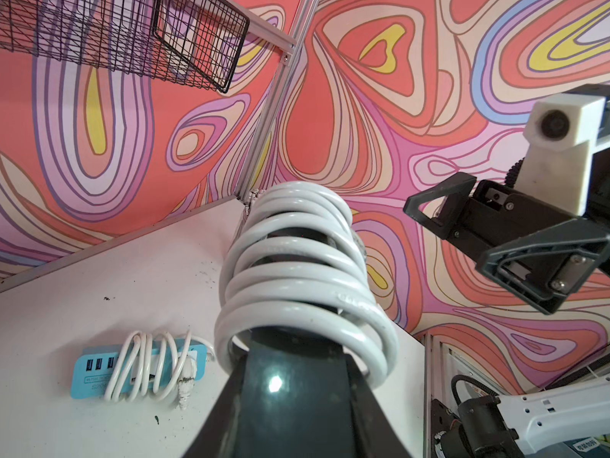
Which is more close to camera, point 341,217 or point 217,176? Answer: Point 341,217
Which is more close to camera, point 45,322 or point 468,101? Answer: Point 45,322
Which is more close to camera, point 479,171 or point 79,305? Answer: Point 79,305
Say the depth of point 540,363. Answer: Approx. 69.1 centimeters
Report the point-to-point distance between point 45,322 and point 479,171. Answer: Approx. 86.2 centimeters
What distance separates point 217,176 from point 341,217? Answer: Approx. 69.8 centimeters
